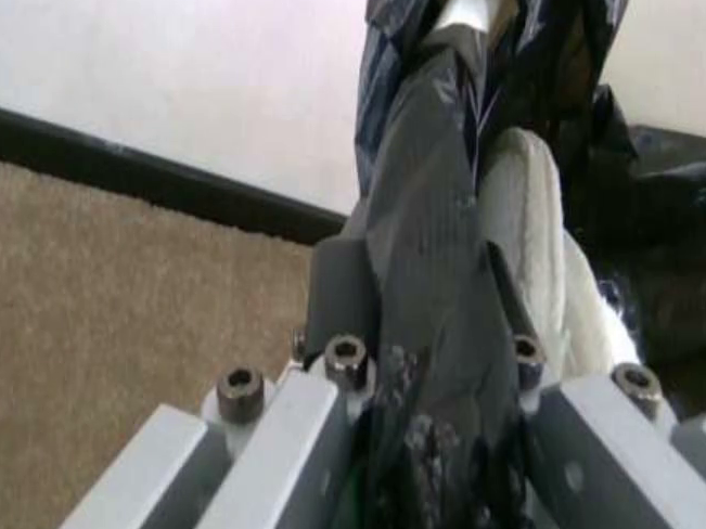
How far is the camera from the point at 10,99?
459mm

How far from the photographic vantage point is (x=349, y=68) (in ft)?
1.51

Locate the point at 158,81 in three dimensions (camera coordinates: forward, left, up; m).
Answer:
(0.455, 0.170, 0.120)

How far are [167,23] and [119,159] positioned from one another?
153mm

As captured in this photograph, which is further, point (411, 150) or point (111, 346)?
point (111, 346)

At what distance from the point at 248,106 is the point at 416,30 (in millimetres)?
371

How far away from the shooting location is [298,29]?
425 millimetres

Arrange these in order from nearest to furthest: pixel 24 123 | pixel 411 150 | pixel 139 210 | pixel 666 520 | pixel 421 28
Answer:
pixel 666 520
pixel 411 150
pixel 421 28
pixel 24 123
pixel 139 210

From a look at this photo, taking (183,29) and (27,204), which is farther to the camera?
(27,204)

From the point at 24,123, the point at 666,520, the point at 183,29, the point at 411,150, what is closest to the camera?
the point at 666,520

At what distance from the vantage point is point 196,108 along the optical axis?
0.48 meters

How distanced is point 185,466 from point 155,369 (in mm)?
457

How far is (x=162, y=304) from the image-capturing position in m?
0.53

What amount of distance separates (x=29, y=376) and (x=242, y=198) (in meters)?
0.24

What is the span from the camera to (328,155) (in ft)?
1.80

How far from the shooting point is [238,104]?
19.09 inches

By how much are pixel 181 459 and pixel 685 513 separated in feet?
0.23

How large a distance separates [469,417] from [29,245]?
509mm

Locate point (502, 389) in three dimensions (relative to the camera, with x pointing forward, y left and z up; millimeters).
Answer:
(94, -26, -17)

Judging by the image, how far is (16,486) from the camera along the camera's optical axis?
1.370ft

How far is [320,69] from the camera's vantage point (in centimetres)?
45.8

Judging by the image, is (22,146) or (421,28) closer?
(421,28)

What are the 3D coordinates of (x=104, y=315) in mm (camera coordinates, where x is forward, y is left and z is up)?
(497, 235, -36)
